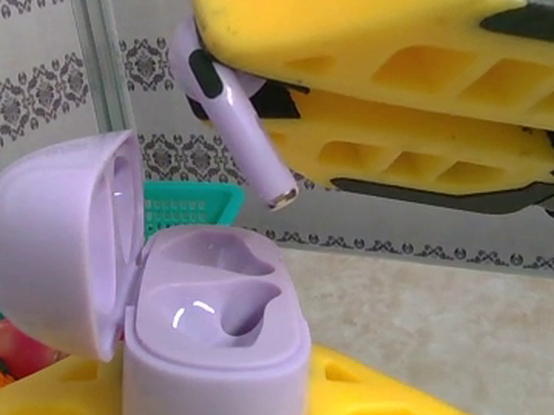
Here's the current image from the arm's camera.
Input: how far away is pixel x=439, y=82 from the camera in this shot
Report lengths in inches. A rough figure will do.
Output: 3 in.
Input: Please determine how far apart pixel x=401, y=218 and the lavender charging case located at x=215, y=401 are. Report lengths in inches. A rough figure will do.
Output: 28 in.
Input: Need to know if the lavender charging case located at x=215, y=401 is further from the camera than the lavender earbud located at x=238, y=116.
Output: No.
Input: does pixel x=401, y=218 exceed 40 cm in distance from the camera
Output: Yes.
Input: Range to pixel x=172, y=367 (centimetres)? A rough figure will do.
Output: 6 cm.
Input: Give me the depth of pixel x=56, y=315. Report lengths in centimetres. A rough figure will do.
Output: 6 cm.
